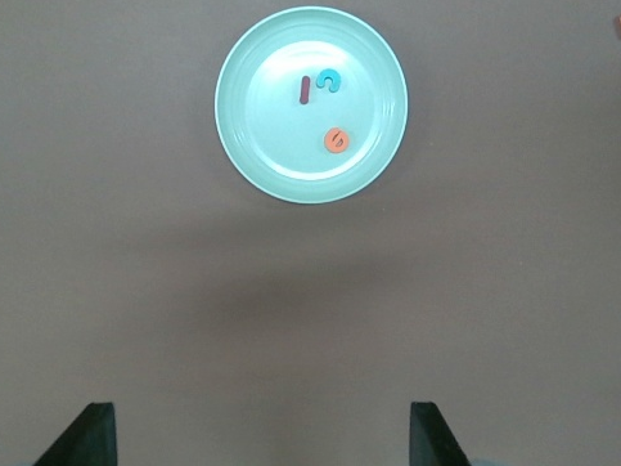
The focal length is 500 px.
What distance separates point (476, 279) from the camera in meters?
0.593

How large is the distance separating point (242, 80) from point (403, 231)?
242 millimetres

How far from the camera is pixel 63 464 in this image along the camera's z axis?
0.116m

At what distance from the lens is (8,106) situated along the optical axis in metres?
0.510

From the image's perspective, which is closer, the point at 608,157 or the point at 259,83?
the point at 259,83

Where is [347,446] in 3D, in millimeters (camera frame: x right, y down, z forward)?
(47, 272, 641)

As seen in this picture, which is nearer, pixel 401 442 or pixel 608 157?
pixel 608 157

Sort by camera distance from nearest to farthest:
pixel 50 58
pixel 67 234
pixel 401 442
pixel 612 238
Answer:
pixel 50 58 < pixel 67 234 < pixel 612 238 < pixel 401 442

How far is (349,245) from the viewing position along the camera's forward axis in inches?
22.53

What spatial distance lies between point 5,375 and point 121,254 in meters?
0.215

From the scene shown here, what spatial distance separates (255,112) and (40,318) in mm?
347

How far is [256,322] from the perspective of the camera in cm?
59.0

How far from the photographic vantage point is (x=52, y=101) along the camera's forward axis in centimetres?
51.1

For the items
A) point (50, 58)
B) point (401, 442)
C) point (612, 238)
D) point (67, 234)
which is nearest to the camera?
point (50, 58)

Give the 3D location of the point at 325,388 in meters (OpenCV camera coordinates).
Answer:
(0.019, 0.191, 0.618)

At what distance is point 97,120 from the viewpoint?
52.0 cm

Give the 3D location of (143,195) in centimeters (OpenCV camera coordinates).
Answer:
(-18.5, -4.2, 54.3)

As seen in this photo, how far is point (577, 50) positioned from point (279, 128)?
329mm

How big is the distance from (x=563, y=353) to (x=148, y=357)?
50.9 centimetres

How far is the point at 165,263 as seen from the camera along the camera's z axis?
1.851 feet

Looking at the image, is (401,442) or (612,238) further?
(401,442)

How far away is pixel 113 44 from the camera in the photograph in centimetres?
50.1

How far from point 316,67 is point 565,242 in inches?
13.83
